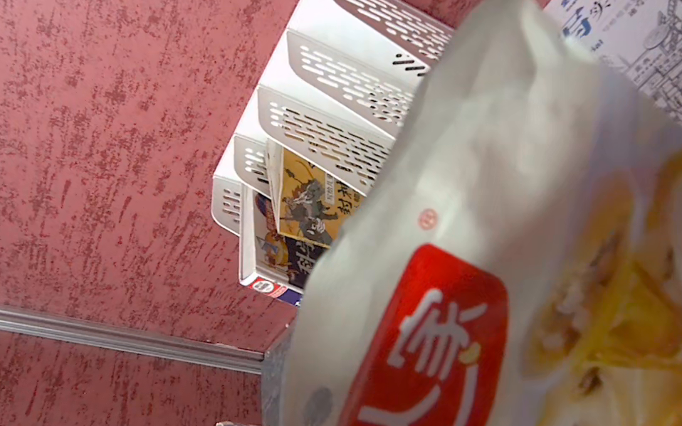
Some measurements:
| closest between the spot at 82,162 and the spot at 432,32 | spot at 432,32 |
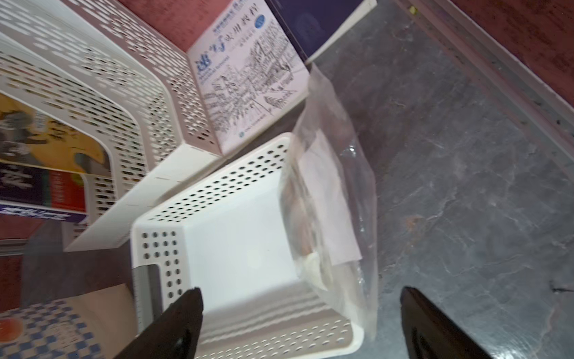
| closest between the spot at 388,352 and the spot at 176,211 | spot at 388,352 |
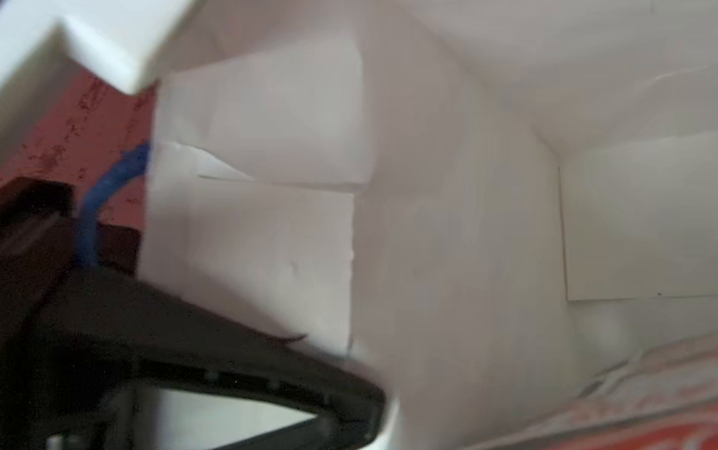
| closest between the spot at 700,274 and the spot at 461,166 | spot at 461,166 |
